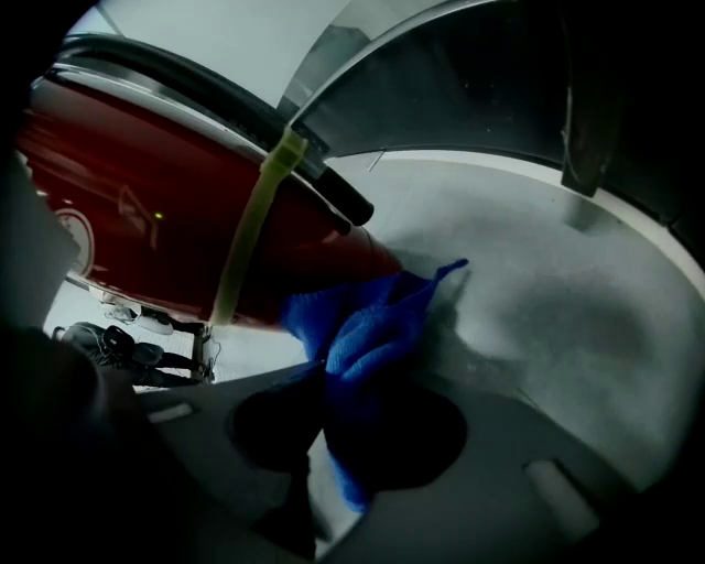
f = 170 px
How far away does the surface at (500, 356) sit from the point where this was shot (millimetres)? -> 99 mm.
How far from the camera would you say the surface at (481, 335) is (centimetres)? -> 11.4 cm.
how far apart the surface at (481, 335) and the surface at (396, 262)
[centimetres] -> 10.3 cm.
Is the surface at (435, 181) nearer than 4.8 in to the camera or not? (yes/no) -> No.
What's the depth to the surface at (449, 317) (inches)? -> 5.3 in.
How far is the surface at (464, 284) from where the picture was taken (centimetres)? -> 13.5 cm.
